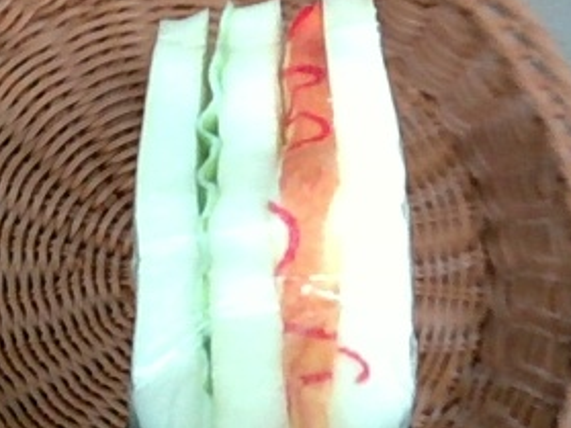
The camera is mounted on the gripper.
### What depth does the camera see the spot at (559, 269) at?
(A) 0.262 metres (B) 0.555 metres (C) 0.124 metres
(A)

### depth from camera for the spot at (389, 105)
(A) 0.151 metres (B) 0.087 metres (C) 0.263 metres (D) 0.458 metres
(A)

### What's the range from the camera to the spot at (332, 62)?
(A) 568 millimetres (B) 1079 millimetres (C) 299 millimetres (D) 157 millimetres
(D)

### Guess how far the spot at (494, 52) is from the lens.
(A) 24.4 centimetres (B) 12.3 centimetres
(A)

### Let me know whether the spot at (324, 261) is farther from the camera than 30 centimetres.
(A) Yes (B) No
(B)

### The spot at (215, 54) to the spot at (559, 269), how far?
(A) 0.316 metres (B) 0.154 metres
(B)

